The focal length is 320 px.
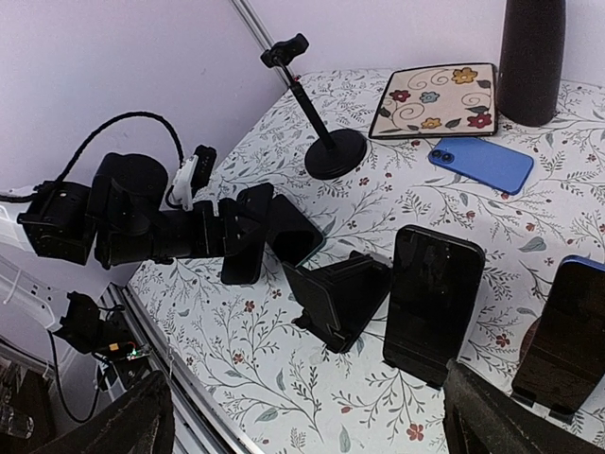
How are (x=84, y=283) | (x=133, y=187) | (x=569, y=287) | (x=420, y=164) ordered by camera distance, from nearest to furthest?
1. (x=569, y=287)
2. (x=133, y=187)
3. (x=420, y=164)
4. (x=84, y=283)

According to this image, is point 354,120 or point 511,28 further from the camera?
point 354,120

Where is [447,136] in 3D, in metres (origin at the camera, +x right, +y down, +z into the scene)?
(0.214, -0.131, 0.434)

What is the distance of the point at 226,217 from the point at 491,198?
324 mm

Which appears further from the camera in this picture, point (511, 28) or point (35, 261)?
point (35, 261)

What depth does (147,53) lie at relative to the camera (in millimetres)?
597

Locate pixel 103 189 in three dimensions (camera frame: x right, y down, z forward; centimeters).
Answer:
(-18.0, -3.2, 25.0)

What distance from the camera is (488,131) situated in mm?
394

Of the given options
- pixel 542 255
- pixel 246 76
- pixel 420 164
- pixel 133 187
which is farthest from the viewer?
pixel 246 76

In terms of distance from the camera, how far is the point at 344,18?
59.5cm

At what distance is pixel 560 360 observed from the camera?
0.177 metres

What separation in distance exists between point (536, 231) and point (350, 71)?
584 millimetres

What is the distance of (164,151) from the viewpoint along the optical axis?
27.68 inches

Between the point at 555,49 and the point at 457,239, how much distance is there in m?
0.312

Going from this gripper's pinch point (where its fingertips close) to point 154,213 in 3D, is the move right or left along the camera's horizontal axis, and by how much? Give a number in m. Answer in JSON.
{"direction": "left", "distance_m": 0.139}

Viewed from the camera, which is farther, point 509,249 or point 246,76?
point 246,76

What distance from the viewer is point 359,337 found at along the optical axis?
0.342m

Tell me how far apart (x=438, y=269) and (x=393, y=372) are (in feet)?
0.475

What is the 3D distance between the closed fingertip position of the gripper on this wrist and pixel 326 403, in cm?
26.0

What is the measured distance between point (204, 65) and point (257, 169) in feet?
1.067

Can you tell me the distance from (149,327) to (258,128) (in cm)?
51.2

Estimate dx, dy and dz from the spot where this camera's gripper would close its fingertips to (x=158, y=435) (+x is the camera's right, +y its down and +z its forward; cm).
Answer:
(-4.7, 1.4, -1.3)

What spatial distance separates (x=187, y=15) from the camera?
24.66 inches

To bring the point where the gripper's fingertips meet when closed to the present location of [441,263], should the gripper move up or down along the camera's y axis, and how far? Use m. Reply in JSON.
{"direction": "up", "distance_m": 0.025}

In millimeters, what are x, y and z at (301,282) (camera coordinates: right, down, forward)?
(-2, 56, 312)

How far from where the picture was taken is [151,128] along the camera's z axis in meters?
0.665

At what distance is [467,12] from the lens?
0.423 meters
